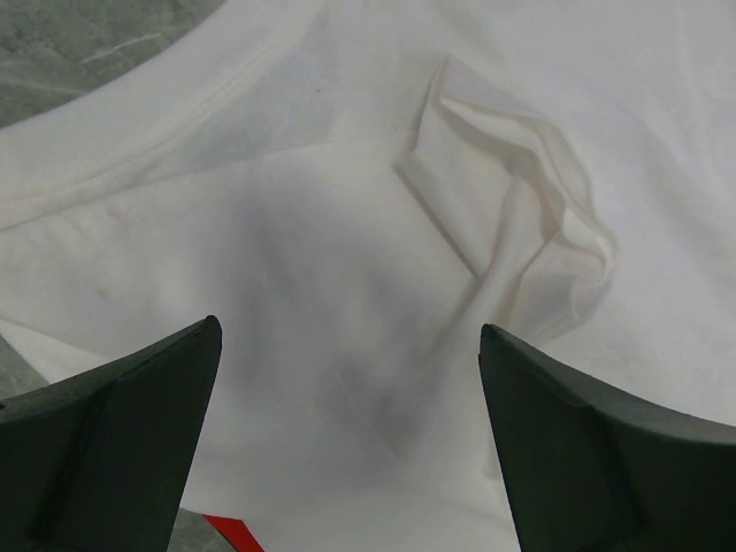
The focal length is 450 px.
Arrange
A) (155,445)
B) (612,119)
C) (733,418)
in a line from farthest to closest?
1. (733,418)
2. (612,119)
3. (155,445)

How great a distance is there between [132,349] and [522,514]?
0.538ft

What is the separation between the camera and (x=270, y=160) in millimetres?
191

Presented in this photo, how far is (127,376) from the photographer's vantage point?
9.5 centimetres

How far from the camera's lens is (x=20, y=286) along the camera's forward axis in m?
0.177

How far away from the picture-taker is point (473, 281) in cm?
22.6

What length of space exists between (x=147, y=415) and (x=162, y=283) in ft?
0.329

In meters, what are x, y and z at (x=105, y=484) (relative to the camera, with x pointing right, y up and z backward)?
(-0.050, -0.040, -0.086)

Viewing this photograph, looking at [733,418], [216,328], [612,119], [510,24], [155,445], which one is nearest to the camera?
[155,445]

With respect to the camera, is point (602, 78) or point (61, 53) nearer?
point (61, 53)

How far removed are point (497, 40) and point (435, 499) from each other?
236mm

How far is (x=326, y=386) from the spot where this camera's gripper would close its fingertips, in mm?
78

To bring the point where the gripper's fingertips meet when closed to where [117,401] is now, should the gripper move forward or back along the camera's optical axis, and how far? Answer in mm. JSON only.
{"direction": "back", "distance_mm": 60}

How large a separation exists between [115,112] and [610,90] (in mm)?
227

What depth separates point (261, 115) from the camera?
0.187 metres

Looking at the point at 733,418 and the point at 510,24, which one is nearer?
the point at 510,24

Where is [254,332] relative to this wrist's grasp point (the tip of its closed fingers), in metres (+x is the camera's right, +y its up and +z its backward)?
(-0.045, -0.007, -0.054)

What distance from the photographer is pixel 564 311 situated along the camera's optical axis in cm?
19.1

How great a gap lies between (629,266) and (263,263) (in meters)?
0.197

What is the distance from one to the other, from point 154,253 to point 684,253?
0.917ft

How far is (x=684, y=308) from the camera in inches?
10.39

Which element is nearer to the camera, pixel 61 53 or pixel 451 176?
pixel 61 53

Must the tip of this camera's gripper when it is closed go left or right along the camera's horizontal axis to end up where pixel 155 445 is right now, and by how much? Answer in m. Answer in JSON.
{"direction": "left", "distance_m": 0.044}

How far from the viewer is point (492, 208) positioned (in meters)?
0.220

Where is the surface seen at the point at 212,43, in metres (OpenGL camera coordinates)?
(-0.061, 0.093, -0.177)

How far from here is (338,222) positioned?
20.3 centimetres

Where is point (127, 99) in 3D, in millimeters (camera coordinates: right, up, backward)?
(-93, 70, -173)
